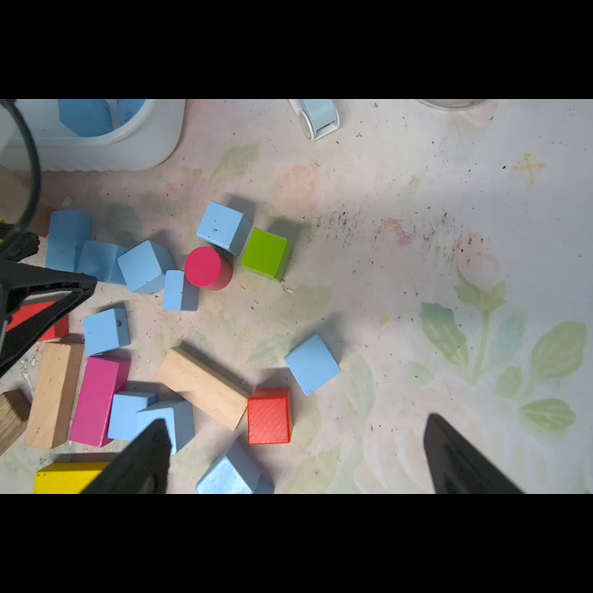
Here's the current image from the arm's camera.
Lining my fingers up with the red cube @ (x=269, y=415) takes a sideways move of 16 millimeters to the left.
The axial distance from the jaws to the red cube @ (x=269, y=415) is 77 millimeters.
